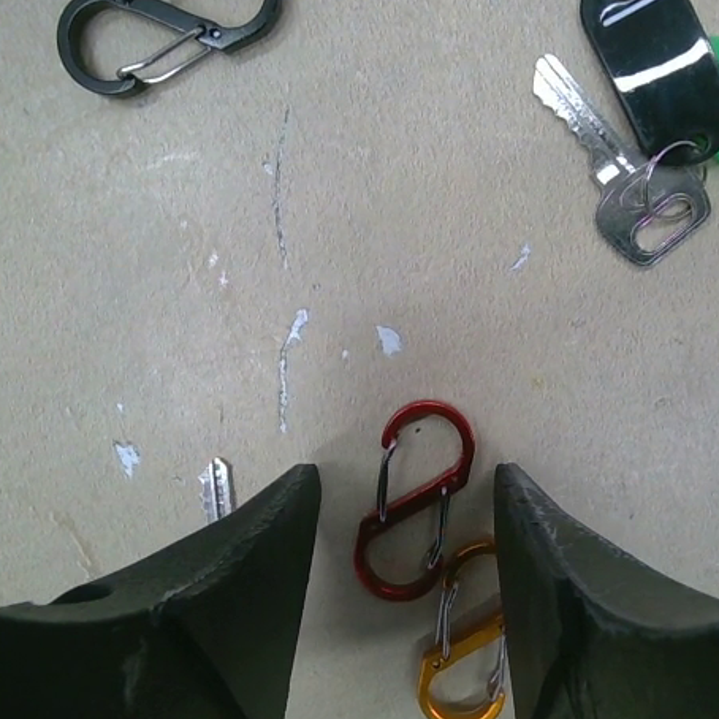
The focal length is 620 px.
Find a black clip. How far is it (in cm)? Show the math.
Pixel: (213, 35)
Edges: (57, 42), (251, 42)
Size in the image = 251 − 57 = 194 px
Real size ≈ 4.2 cm
Distance = focal length × real size / size in the image = 620 × 4.2 / 194 = 13.4 cm
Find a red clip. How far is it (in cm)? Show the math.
Pixel: (437, 491)
Edges: (389, 598), (439, 402)
Size in the image = √((439 − 389)² + (598 − 402)²) = 202 px
Real size ≈ 5.2 cm
Distance = focal length × real size / size in the image = 620 × 5.2 / 202 = 16.0 cm
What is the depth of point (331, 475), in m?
0.153
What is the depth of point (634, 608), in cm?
6.6
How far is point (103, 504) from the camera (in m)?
0.154
